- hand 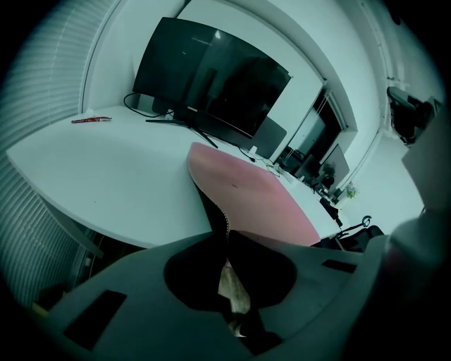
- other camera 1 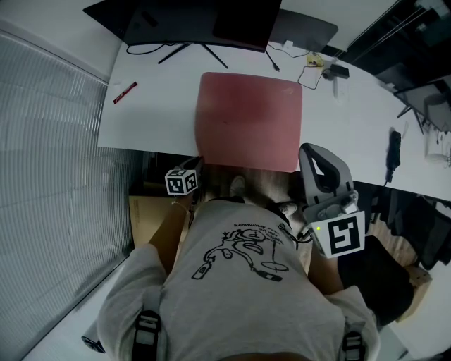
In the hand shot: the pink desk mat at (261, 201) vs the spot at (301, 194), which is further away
spot at (301, 194)
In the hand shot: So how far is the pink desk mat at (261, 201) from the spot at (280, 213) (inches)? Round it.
3
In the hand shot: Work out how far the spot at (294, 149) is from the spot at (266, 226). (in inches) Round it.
53
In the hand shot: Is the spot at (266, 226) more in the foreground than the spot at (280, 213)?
Yes
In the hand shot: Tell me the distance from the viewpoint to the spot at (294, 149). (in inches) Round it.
46
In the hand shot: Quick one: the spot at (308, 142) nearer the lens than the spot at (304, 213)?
No
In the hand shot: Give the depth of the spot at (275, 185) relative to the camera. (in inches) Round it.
17
